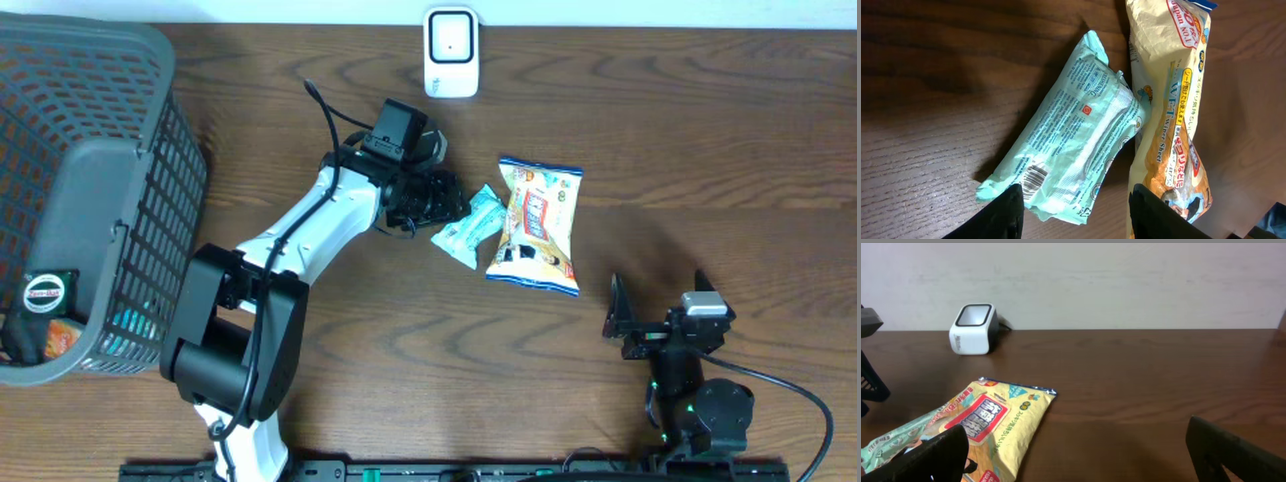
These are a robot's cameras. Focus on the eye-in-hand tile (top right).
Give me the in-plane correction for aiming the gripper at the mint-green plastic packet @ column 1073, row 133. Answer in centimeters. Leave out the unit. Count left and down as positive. 0.0, -0.5
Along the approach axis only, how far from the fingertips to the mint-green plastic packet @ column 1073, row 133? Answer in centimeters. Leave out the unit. 4.7
